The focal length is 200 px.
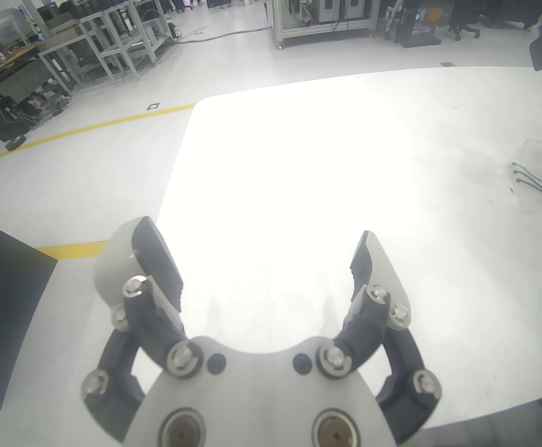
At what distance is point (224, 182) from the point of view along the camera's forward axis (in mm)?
309

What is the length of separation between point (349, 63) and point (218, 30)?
2882mm

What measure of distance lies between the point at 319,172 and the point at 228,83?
2.33 m

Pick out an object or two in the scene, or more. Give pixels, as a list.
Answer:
- fixture [527, 178]

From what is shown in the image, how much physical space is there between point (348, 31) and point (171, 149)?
2.85m

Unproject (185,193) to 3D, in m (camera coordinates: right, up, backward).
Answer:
(-0.119, 0.046, -0.307)

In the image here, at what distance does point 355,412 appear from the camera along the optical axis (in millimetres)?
48

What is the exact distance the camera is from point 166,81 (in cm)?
239.2

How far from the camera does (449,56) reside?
1872 millimetres

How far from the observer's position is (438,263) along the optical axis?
20.0 cm

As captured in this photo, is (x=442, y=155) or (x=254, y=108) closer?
(x=442, y=155)

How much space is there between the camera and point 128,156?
1.62 metres

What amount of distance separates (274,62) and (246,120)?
98.31 inches

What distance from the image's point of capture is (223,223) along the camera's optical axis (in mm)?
266

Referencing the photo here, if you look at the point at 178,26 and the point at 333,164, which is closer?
the point at 333,164

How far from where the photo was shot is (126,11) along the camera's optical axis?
260.7cm

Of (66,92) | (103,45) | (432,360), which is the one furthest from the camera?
(66,92)

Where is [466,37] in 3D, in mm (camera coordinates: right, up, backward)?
(2544, 2326, -2155)
